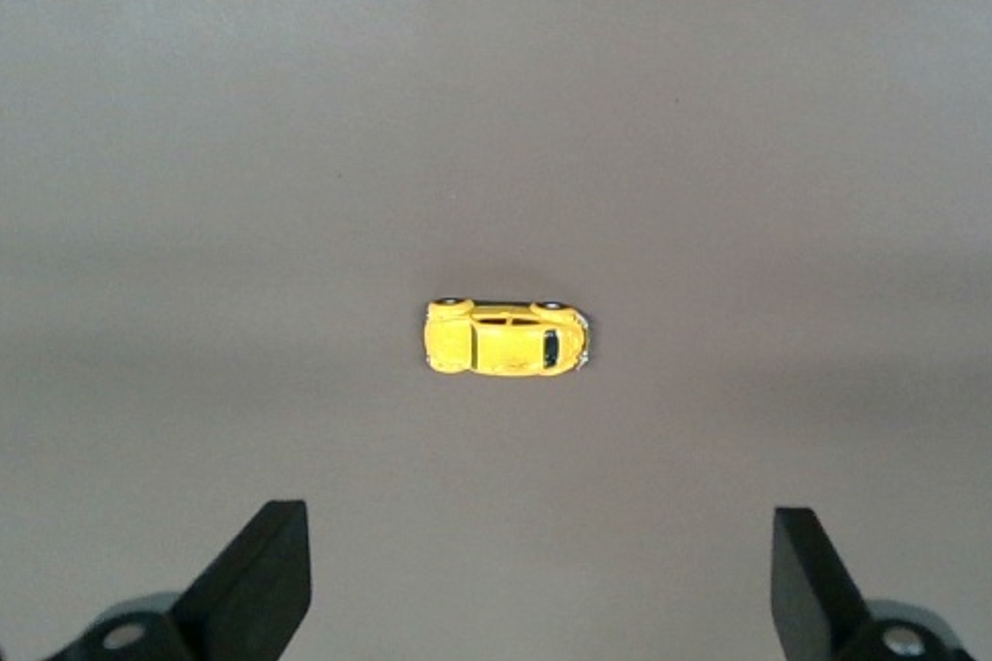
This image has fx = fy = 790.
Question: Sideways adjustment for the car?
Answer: Close to 4.5 cm left.

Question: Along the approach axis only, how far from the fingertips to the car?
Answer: 34.0 cm forward.

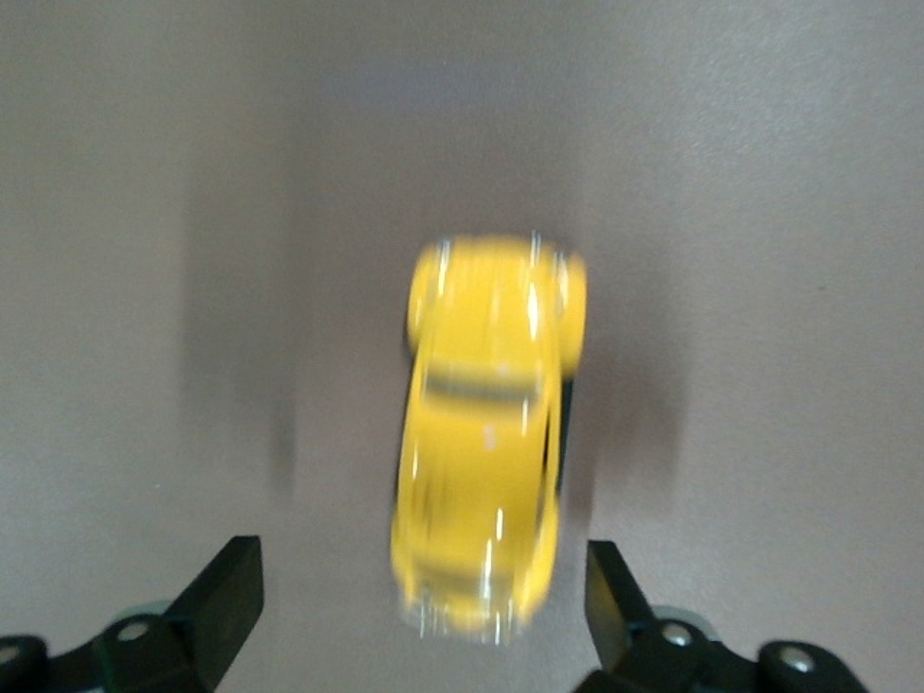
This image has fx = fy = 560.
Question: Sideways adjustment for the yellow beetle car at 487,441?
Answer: Close to 1.6 cm right.

